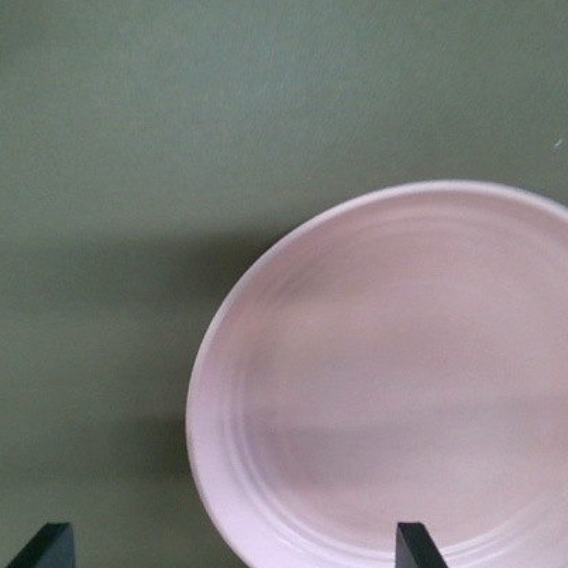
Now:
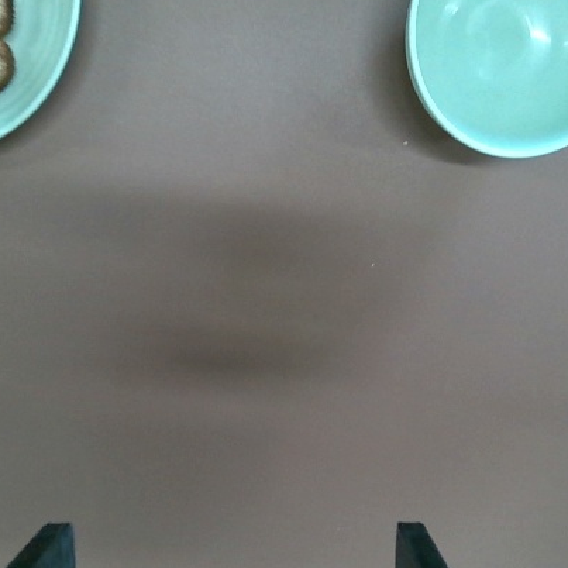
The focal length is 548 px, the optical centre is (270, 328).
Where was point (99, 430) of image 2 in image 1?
[156, 502]
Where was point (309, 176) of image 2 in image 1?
[422, 5]
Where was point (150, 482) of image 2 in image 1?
out of view
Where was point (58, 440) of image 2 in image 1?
[99, 527]
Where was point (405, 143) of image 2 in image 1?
out of view
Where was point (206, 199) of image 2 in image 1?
[255, 85]
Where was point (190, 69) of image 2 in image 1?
out of view
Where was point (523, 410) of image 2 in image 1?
out of view
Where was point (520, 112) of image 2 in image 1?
out of view
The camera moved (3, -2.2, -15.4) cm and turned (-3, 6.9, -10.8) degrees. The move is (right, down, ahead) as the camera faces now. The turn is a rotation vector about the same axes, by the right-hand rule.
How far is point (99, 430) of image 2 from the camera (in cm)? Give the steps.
In image 1: (156, 502)
Lens distortion: small
Corrected for the turn = (156, 502) rotated by (3, -6.9, 10.8) degrees = (59, 446)
Disparity in x = 59 − 99 = -40 px
Pixels from centre = 59 − 270 = -211 px
Depth = (focal length × move right − pixels from centre × move ahead) / disparity = (548 × 3 − (-211) × (-15.4)) / (-40) = (1644 − 3249.4) / (-40) = -1605.4 / (-40) = 40.1 cm
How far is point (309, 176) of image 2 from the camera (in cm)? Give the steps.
In image 1: (422, 5)
Lens distortion: small
Corrected for the turn = (422, 5) rotated by (3, -6.9, 10.8) degrees = (417, 5)
Disparity in y = 5 − 176 = -171 px
Pixels from centre = 5 − 328 = -323 px
Depth = (focal length × move down − pixels from centre × move ahead) / disparity = (548 × (-2.2) − (-323) × (-15.4)) / (-171) = (-1205.6 − 4974.2) / (-171) = -6179.8 / (-171) = 36.1 cm
